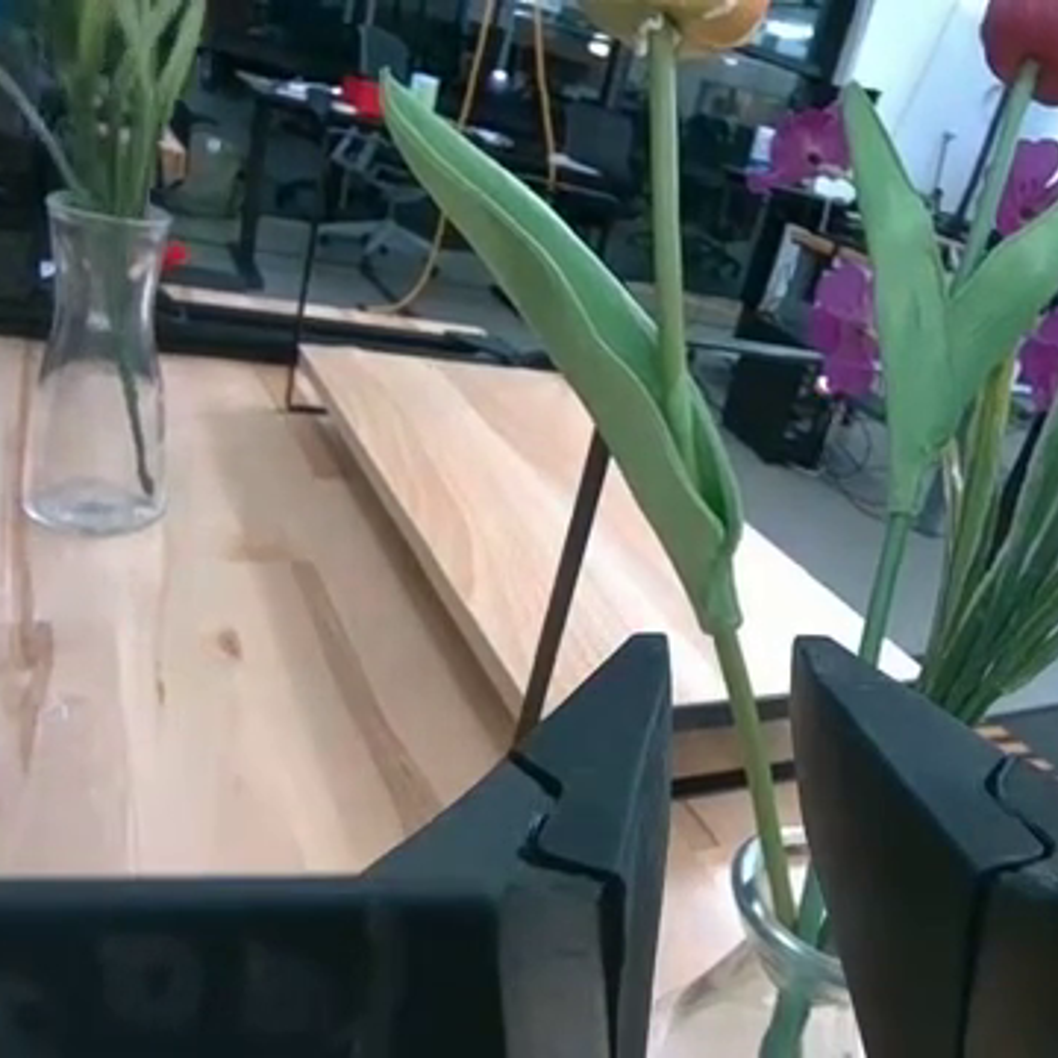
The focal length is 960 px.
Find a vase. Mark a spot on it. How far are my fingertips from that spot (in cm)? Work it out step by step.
Where the fingertips would meet: pixel (754, 683), depth ≈ 10.9 cm
Vase: pixel (95, 401), depth ≈ 41.1 cm
Forward = object depth − fingertip depth = 41.1 − 10.9 = 30.2 cm
Right of the fingertips ≈ -25.7 cm
Down from the fingertips ≈ -7.0 cm
Total distance = √(forward² + right² + down²) = √(30.2² + (-25.7)² + (-7.0)²) = 40.3 cm
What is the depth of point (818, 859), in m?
0.093
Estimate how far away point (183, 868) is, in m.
0.279
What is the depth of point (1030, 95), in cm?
22.8
